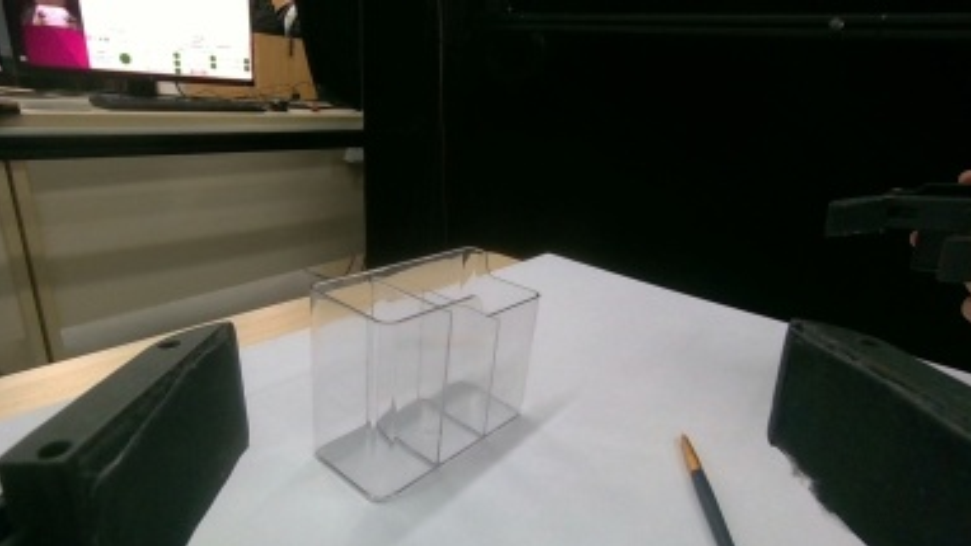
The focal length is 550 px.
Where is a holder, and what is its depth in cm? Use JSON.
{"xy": [420, 323], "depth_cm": 25.6}
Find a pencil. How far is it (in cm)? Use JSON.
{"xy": [707, 501], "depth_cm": 29.1}
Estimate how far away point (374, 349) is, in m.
0.251
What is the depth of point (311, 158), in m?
1.708
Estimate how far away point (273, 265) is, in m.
1.718
